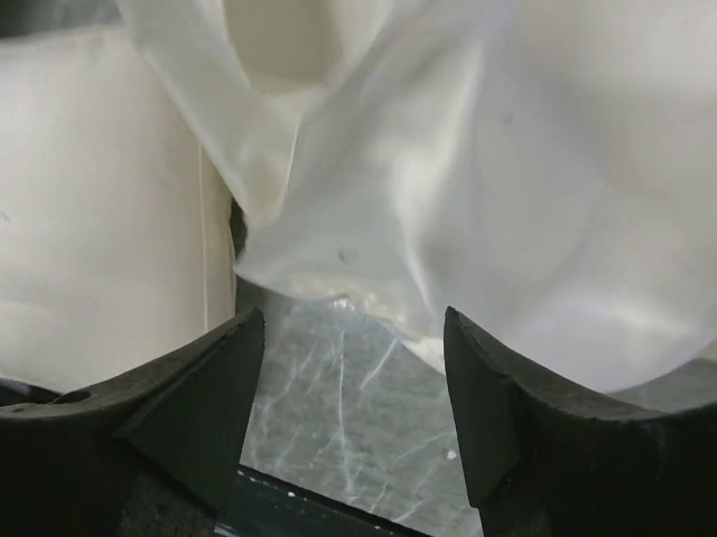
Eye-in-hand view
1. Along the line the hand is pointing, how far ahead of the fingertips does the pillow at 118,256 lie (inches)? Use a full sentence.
The axial distance from the jaws to the pillow at 118,256 is 4.5 in.
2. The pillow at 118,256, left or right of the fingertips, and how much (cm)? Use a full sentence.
Centering the tool tip on the pillow at 118,256 calls for a sideways translation of 16.6 cm to the left.
